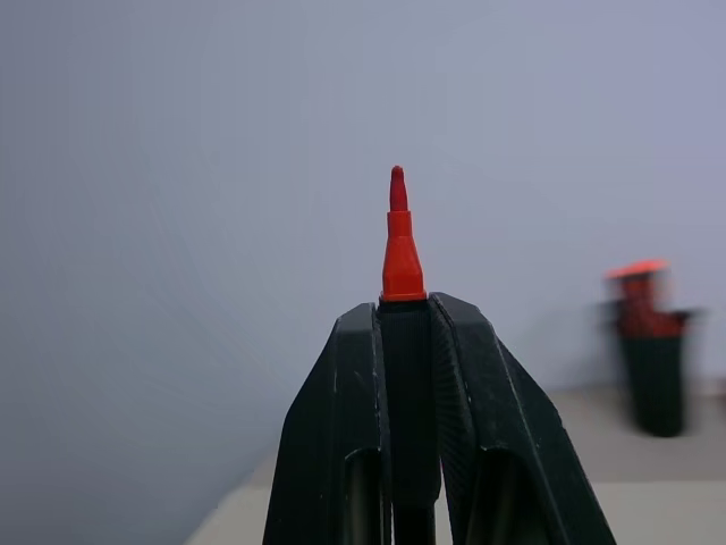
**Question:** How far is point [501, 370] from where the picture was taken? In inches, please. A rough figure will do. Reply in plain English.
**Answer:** From the lens, point [501, 370] is about 3 inches away.

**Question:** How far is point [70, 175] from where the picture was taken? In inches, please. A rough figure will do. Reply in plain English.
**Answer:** From the lens, point [70, 175] is about 29 inches away.

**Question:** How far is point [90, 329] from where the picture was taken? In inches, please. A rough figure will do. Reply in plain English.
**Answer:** From the lens, point [90, 329] is about 30 inches away.

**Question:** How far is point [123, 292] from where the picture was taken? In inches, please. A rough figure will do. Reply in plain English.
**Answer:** From the lens, point [123, 292] is about 29 inches away.

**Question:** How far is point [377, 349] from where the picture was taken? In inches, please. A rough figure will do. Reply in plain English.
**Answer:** From the lens, point [377, 349] is about 3 inches away.

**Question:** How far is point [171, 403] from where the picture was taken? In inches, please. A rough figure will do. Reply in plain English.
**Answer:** From the lens, point [171, 403] is about 30 inches away.

